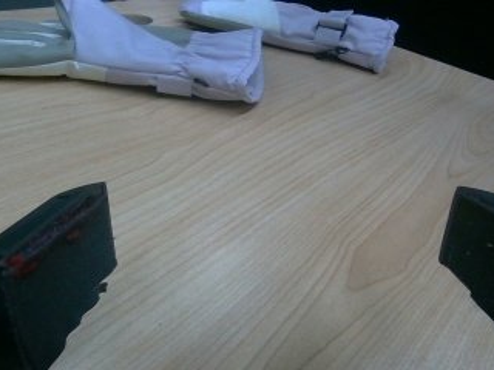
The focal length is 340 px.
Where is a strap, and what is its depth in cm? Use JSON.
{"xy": [332, 23], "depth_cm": 34.9}
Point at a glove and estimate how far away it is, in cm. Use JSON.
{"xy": [102, 50], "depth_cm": 25.2}
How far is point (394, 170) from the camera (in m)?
0.224
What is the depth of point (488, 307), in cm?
7.5
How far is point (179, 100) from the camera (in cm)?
26.5
